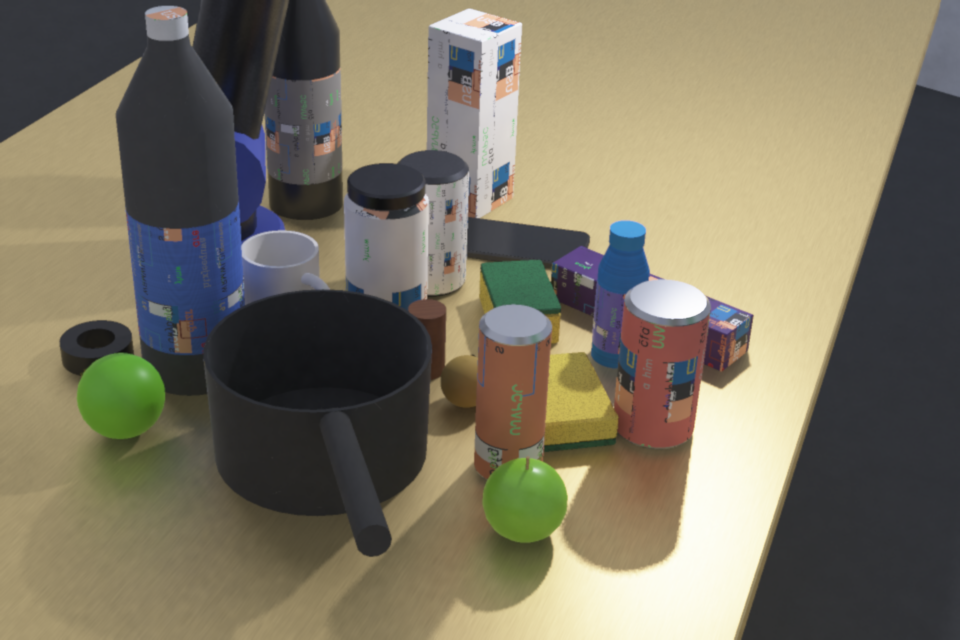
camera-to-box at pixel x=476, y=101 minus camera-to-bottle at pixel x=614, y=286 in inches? About 7.9 inches.
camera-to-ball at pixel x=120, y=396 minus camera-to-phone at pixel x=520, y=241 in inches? About -12.7 inches.
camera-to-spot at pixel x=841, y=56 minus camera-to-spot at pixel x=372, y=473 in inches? About 33.2 inches.
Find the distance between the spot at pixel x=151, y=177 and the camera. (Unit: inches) Estimated at 42.4 inches.
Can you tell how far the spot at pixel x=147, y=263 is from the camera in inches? 44.1 inches or so.
